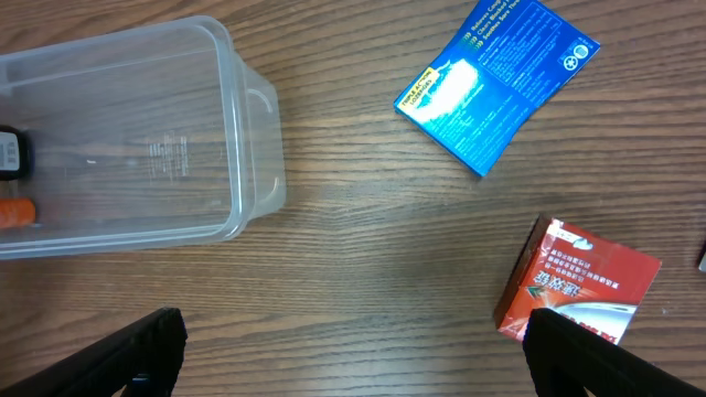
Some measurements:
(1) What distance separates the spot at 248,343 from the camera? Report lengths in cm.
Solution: The spot at 248,343 has a depth from the camera of 31.6cm.
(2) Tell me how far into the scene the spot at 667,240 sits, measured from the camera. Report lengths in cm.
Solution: The camera sees the spot at 667,240 at a depth of 24.8cm.
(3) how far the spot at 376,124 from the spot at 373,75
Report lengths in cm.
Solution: Between the spot at 376,124 and the spot at 373,75, the distance is 3.9cm.
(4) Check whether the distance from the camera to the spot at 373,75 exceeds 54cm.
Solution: No.
